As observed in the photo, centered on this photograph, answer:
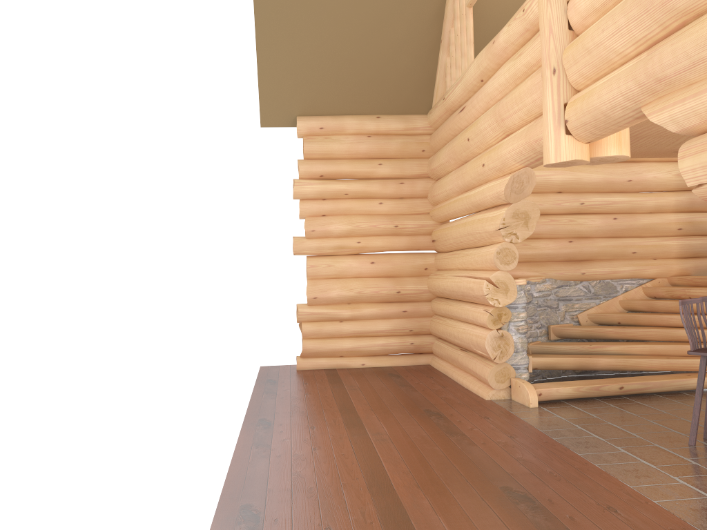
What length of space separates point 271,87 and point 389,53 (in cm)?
203

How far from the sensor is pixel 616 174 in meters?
9.11

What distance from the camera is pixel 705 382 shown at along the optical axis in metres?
7.74

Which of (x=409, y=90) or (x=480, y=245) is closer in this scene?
(x=480, y=245)

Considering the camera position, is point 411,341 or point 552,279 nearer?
point 552,279

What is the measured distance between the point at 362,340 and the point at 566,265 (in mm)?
3630

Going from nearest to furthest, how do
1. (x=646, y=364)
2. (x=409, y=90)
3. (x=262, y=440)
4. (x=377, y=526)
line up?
(x=377, y=526)
(x=262, y=440)
(x=646, y=364)
(x=409, y=90)

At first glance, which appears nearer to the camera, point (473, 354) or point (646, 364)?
point (646, 364)

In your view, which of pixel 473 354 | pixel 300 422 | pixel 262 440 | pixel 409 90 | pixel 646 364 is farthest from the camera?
pixel 409 90

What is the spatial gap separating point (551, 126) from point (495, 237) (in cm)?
239

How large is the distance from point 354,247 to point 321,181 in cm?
127

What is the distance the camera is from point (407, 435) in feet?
20.3

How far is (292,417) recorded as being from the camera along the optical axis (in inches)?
279

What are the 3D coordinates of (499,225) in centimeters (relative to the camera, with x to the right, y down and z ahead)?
(176, -48, 738)

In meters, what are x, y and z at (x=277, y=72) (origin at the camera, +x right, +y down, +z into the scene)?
(-1.25, -3.17, 10.05)

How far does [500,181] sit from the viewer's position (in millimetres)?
7157

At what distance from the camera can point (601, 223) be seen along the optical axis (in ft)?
29.9

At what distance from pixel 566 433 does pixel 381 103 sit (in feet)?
21.5

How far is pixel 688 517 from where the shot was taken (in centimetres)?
400

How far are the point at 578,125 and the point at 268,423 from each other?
175 inches

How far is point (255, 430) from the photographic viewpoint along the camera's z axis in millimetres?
6571

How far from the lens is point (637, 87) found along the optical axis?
4.29 m

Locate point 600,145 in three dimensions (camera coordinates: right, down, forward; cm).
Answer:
(222, -108, 552)
